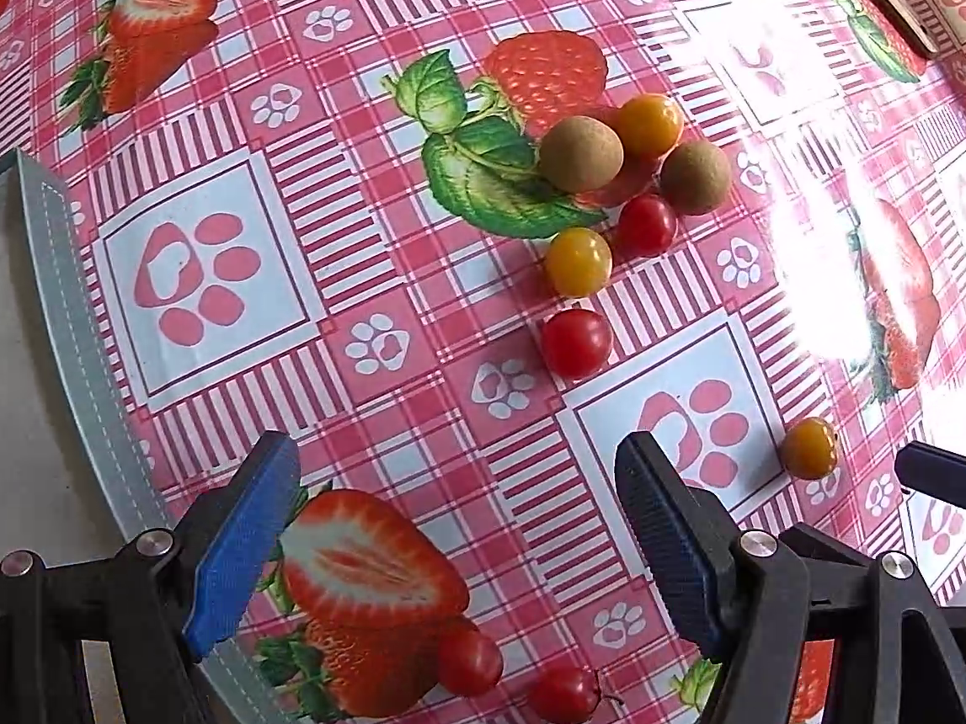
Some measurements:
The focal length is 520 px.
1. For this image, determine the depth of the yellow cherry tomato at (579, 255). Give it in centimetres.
about 14.9 cm
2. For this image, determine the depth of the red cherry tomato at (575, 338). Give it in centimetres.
about 14.6 cm
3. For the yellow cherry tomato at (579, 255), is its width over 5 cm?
no
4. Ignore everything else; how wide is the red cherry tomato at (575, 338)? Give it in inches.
about 0.8 in
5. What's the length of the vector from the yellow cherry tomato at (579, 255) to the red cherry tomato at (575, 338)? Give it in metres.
about 0.024 m
